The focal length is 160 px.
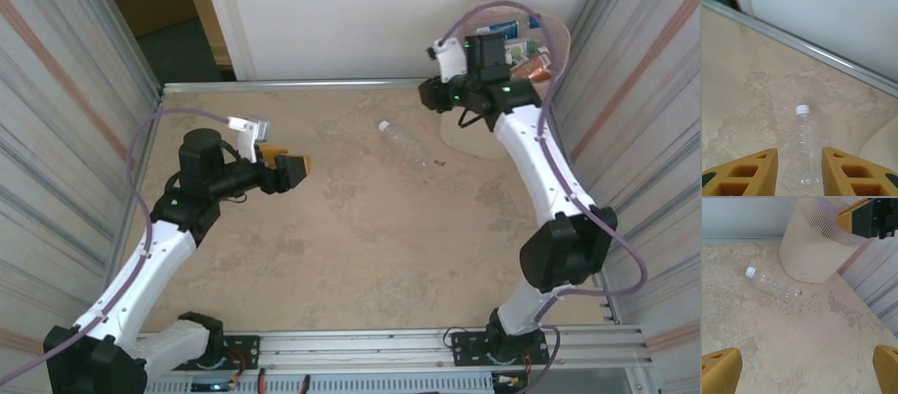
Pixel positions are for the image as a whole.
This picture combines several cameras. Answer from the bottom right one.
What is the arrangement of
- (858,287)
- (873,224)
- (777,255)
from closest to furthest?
1. (873,224)
2. (777,255)
3. (858,287)

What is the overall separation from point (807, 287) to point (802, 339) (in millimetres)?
221

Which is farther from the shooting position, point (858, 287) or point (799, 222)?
point (858, 287)

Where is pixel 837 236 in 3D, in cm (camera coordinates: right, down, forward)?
(10.8, -17.2, 45.5)

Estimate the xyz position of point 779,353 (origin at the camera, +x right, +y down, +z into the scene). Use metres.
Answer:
(-0.049, 0.139, 0.387)

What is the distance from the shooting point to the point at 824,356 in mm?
443

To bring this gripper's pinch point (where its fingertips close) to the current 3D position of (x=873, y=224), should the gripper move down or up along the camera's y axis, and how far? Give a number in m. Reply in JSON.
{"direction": "up", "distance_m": 0.155}

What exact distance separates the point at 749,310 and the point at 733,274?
129mm

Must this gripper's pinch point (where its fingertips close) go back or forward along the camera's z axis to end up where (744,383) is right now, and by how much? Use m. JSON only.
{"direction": "forward", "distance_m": 0.219}

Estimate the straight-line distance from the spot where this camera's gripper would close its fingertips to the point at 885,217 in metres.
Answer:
0.27

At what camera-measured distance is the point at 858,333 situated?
1.886 feet

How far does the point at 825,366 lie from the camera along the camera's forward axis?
16.72 inches

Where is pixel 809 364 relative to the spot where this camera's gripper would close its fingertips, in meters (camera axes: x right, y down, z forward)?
(0.020, 0.141, 0.312)

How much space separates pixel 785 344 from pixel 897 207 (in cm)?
36.6

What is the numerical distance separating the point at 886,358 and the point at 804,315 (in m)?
0.43

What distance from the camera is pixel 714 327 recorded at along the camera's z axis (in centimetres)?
35.3

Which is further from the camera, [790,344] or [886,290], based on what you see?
[886,290]

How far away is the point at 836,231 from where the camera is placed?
0.44 m

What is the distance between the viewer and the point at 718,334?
34.8cm

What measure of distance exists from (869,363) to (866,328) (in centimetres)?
15.0

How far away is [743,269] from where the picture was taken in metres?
0.50

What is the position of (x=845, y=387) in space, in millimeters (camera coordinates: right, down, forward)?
(120, 240, 412)

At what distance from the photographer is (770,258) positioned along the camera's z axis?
602 millimetres

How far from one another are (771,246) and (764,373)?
0.49m

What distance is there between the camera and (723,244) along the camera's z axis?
0.53m

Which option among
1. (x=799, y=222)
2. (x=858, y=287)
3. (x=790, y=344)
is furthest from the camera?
(x=858, y=287)

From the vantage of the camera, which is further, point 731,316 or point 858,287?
point 858,287
